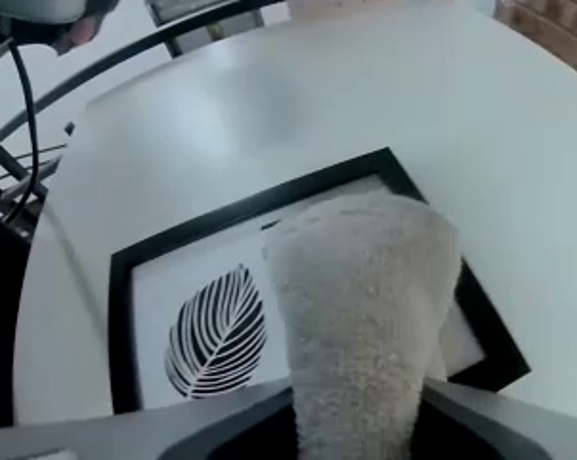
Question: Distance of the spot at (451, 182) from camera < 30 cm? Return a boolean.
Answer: True

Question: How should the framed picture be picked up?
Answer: Hold it gently by the edges of its frame and keep it level, without pressing on the front.

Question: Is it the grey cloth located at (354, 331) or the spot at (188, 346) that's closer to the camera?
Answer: The grey cloth located at (354, 331)

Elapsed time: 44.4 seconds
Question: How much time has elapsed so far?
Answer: 44.4 seconds have elapsed.

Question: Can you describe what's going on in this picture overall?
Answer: A light-coloured cloth is bunched up in front of the camera, above a black-framed picture lying on a white table. The picture shows a dark leaf design on a pale background. Dark curved bars and a cable can be seen off to the left.

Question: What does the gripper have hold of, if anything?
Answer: A pale, fuzzy cloth

